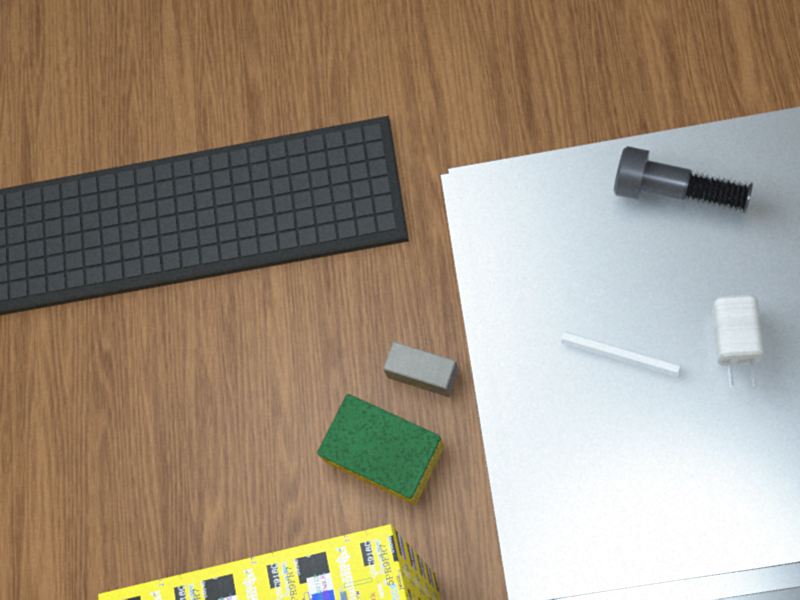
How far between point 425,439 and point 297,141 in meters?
0.33

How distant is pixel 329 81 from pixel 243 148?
11.2 centimetres

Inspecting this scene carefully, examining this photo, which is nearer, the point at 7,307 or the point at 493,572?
the point at 493,572

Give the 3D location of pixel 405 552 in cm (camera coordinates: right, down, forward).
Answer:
(0.4, 17.6, 87.9)

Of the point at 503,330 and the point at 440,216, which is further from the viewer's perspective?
the point at 440,216

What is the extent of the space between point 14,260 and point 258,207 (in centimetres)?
24.4

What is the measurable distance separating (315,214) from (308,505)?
0.904ft

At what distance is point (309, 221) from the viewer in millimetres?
1201

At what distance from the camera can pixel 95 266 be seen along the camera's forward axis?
3.995 ft

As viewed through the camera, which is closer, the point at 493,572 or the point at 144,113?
the point at 493,572

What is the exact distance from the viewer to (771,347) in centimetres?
74.0

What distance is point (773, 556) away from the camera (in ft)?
2.31

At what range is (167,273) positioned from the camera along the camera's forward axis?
120.6 centimetres

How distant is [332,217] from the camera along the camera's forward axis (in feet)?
3.93

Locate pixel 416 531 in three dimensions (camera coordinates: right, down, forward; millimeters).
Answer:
(15, 204, 1112)

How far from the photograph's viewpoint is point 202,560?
1.13 m

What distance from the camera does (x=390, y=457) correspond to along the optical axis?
3.600ft

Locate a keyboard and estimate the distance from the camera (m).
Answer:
[200, 215], 1.217 m

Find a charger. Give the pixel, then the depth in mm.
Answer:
(738, 333), 719 mm
